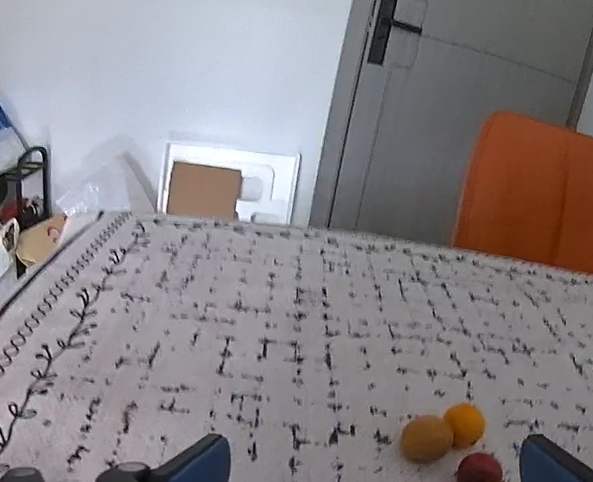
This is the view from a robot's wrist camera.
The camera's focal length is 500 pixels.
What distance is pixel column 12, row 311 from the camera at? Report lengths in mm.
~318 mm
Check if pixel column 324, row 304 is closer to camera than pixel column 390, row 63. Yes or no?
yes
Pixel column 225, row 177 or pixel column 453, row 300: which one is nearer the camera?
pixel column 453, row 300
From the camera, how far is pixel column 122, row 370? Report lengths in mm.
~278 mm
Based on this photo, what's the distance between pixel column 453, row 300 and pixel column 390, row 63? Report lengths in mm.
~1344 mm
Pixel column 324, row 304 to pixel column 12, row 311, how far? Report lengths in mm.
~238 mm
I'm wondering how far pixel column 120, row 82 is from pixel column 225, row 177. Report lengths in mm.
~518 mm
Camera distance of pixel column 120, row 82? Report lengths in mm.
~1620 mm
